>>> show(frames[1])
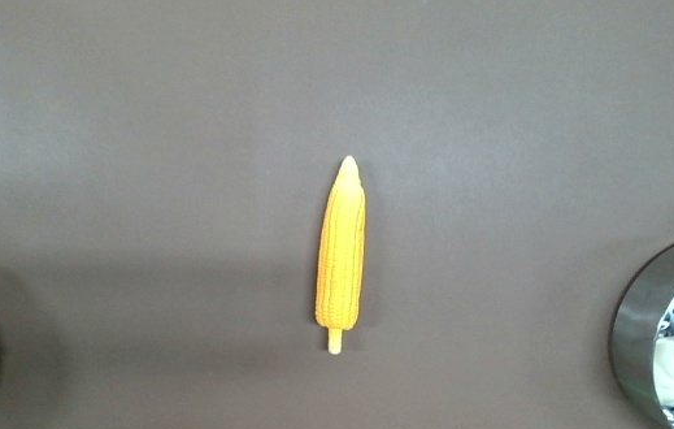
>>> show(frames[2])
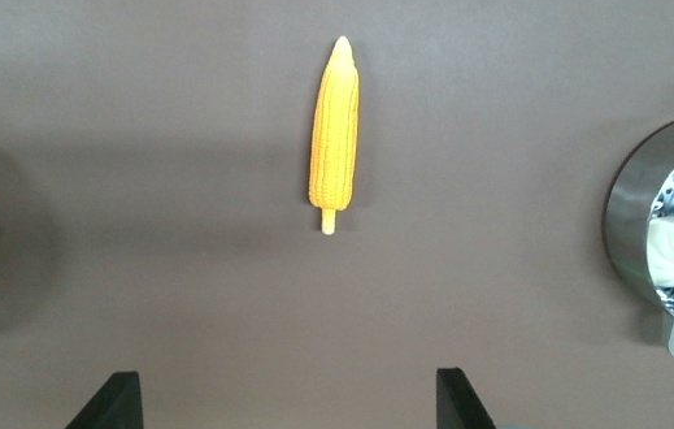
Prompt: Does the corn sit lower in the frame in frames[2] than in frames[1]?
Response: no

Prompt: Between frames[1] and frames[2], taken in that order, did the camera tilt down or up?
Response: down

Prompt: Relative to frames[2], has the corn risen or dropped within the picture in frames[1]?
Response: dropped

